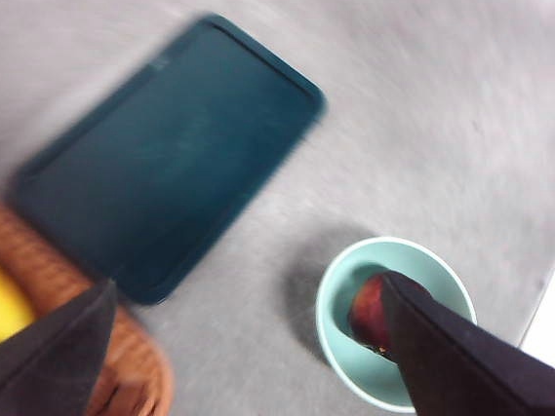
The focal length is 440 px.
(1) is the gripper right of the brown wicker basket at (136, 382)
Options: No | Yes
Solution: Yes
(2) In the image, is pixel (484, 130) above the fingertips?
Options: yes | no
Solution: yes
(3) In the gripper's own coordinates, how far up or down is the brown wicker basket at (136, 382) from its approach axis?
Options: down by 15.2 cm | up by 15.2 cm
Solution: down by 15.2 cm
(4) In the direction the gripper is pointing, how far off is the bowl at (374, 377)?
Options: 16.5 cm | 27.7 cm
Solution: 16.5 cm
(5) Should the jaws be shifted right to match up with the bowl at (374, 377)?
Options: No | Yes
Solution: Yes
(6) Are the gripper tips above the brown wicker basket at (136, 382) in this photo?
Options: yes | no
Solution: yes
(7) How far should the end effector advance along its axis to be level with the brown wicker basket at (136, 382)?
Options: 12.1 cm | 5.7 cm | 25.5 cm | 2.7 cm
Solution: 12.1 cm
